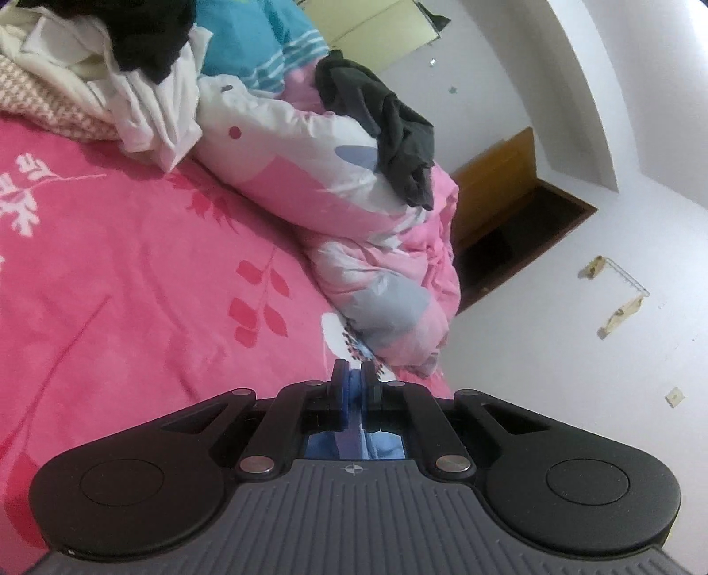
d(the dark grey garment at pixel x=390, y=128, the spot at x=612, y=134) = 92in
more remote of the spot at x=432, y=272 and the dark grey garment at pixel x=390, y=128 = the spot at x=432, y=272
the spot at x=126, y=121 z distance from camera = 10in
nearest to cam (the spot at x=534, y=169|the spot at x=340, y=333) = the spot at x=340, y=333
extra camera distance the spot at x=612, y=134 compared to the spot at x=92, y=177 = 56in
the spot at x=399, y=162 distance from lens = 21in
